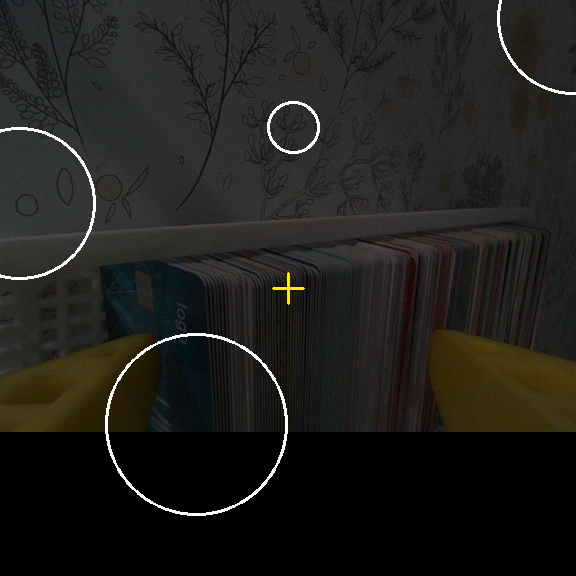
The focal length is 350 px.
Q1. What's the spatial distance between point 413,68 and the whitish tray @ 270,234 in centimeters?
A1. Close to 13.6 centimetres.

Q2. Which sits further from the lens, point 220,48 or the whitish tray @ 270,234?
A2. Point 220,48 lies farther out.

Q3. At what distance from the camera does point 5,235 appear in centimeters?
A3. It's roughly 10.1 centimetres from the lens.

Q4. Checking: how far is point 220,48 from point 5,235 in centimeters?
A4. About 9.2 centimetres.

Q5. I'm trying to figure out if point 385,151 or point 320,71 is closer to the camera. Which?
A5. Point 320,71 sits closer.

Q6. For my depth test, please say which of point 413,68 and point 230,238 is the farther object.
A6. Point 413,68 is deeper.

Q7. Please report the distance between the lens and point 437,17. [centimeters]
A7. 18.8 centimetres.

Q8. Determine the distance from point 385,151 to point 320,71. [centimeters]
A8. 5.7 centimetres

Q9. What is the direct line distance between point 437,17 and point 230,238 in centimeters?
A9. My estimate is 17.4 centimetres.

